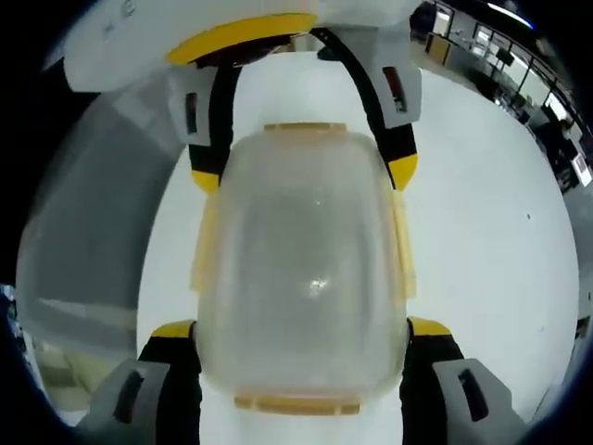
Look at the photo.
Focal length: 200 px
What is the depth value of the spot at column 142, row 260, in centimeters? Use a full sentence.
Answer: The estimated depth of the spot at column 142, row 260 from the camera is 19.5 centimeters.
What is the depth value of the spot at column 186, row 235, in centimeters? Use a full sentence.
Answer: The estimated depth of the spot at column 186, row 235 from the camera is 18.4 centimeters.
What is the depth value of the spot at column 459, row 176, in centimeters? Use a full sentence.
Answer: The estimated depth of the spot at column 459, row 176 from the camera is 19.6 centimeters.
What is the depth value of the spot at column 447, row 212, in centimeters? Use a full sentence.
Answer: The estimated depth of the spot at column 447, row 212 from the camera is 17.7 centimeters.
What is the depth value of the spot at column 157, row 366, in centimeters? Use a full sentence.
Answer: The estimated depth of the spot at column 157, row 366 from the camera is 4.4 centimeters.
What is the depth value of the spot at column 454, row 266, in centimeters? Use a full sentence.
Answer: The estimated depth of the spot at column 454, row 266 from the camera is 15.4 centimeters.
